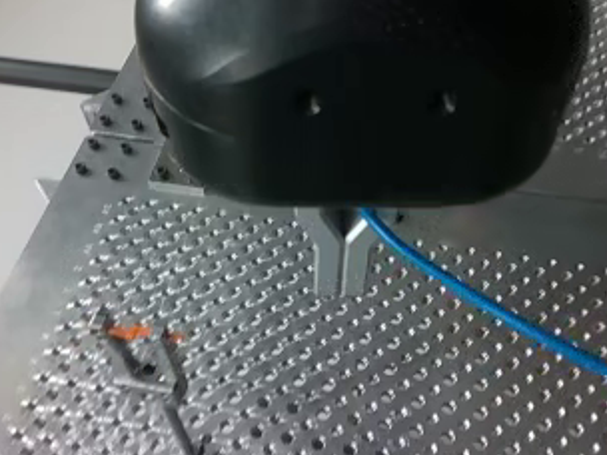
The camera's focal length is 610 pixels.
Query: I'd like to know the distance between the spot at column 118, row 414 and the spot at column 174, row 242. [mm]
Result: 140
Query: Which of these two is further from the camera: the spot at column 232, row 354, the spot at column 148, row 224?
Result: spot at column 148, row 224
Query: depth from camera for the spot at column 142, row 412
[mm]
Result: 398
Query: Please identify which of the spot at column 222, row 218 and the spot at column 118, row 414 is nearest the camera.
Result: spot at column 118, row 414
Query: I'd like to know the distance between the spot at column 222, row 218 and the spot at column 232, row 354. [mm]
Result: 120
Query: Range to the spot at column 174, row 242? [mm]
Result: 477
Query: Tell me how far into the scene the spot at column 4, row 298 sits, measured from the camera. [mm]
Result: 446
